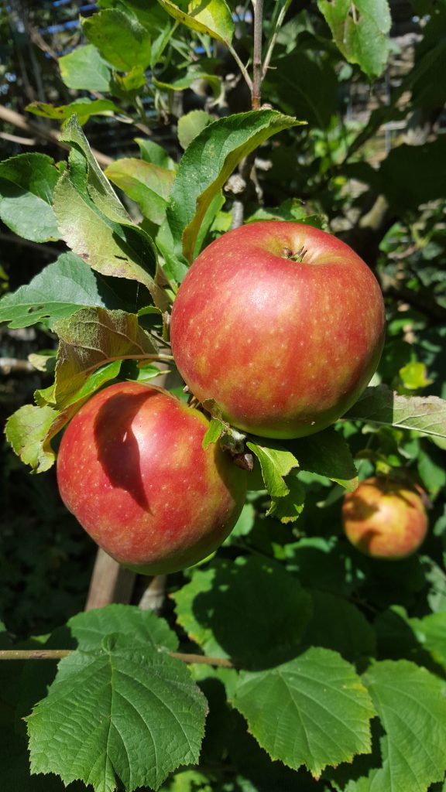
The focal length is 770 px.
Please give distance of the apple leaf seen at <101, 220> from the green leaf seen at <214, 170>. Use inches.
They're about 1.9 in apart.
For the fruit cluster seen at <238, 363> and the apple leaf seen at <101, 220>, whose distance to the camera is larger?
The apple leaf, by depth.
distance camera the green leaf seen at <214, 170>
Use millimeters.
The camera is 290 mm from the green leaf seen at <214, 170>.
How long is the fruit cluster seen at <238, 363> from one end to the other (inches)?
5.3 in.
